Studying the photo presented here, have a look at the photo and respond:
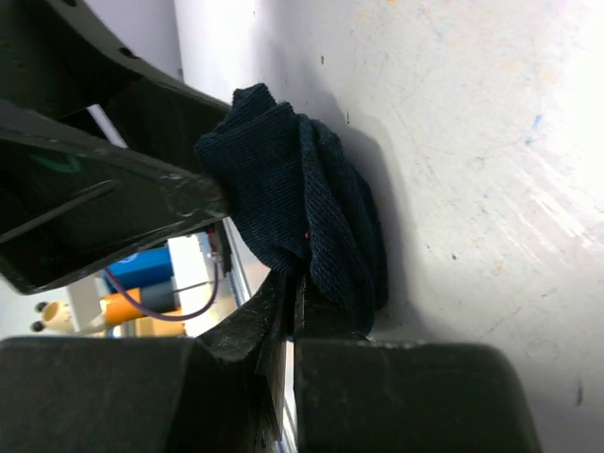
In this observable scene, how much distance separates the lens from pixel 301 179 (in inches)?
4.65

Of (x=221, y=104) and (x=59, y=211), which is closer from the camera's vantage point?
(x=59, y=211)

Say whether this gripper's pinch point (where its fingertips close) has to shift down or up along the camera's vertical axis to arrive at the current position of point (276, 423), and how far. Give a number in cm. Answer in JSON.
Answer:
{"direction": "down", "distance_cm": 2.2}

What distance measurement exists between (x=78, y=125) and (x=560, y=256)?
0.198m

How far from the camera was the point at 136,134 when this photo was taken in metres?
0.175

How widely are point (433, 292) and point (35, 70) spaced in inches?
7.14

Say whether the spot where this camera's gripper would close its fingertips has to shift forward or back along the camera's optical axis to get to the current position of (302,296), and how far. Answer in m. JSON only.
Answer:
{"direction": "back", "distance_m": 0.045}

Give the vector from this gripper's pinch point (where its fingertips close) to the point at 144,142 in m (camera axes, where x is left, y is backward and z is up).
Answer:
(0.073, -0.027, 0.058)

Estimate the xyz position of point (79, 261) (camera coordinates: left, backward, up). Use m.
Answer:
(0.084, -0.134, -0.014)

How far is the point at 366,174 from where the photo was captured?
4.56 inches

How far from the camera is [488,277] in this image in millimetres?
77

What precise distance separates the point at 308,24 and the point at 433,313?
0.352ft

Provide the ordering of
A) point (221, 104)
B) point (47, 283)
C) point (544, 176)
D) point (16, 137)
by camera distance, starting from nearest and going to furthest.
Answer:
point (544, 176) → point (16, 137) → point (47, 283) → point (221, 104)

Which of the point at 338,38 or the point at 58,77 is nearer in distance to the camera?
the point at 338,38

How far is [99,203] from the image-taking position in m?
0.124

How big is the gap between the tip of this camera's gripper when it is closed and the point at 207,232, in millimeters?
402

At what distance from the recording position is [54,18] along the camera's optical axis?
0.156 meters

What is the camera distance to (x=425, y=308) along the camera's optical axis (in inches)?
3.95

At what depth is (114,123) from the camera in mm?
175

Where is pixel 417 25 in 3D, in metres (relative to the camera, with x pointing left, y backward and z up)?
(-0.024, -0.081, 0.044)

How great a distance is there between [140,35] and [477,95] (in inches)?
26.03

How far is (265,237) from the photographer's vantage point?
123mm

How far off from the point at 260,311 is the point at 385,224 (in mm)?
45

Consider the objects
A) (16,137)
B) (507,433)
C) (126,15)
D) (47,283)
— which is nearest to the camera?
(507,433)

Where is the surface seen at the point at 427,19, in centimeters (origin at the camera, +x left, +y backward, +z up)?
(-2.5, -7.8, 4.4)

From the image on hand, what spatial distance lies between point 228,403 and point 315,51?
11.9 centimetres
